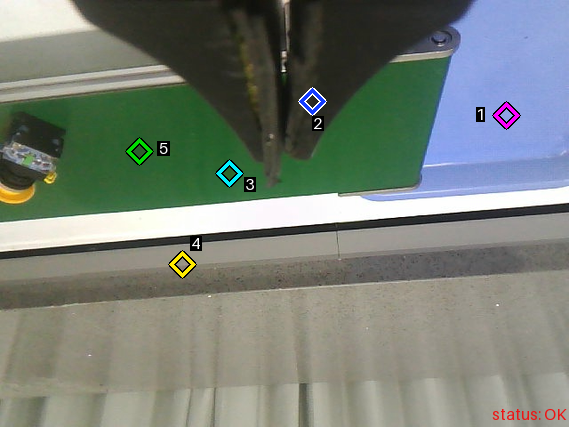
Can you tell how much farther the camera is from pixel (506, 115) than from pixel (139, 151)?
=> roughly 0.067 meters
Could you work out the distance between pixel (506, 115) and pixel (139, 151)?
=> roughly 0.353 meters
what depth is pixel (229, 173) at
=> roughly 0.401 meters
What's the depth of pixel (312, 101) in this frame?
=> roughly 0.082 meters
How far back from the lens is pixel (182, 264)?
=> roughly 0.607 meters
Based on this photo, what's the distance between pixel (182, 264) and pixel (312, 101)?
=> roughly 0.550 meters
